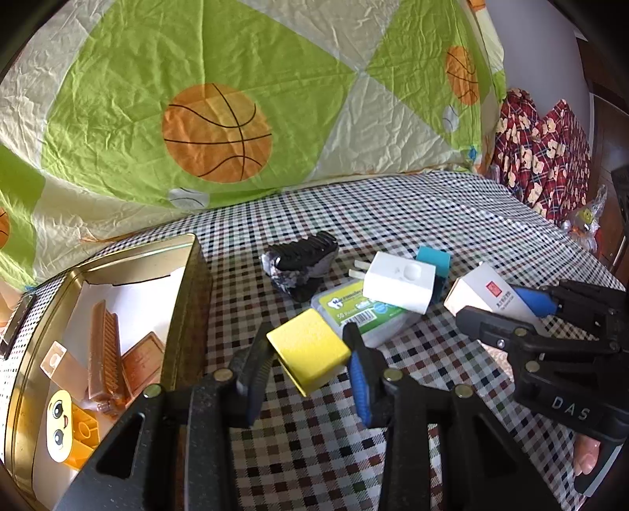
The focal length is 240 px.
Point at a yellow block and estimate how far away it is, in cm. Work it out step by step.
Pixel: (309, 350)
Opposite edges: (283, 367), (334, 332)
Size in pixels = sqrt((334 - 283)^2 + (367 - 332)^2) = 62 px
Actual size ≈ 2.5 cm
Depth = focal length * actual size / size in pixels = 240 * 2.5 / 62 = 9.7 cm
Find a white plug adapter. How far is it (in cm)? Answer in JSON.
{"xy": [399, 281], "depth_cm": 14.9}
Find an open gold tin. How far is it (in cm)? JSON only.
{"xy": [185, 275], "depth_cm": 16.4}
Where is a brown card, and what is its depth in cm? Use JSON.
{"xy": [142, 364], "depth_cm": 13.2}
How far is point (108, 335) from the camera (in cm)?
12.9
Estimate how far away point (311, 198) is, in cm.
37.9
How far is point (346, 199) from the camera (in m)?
0.364
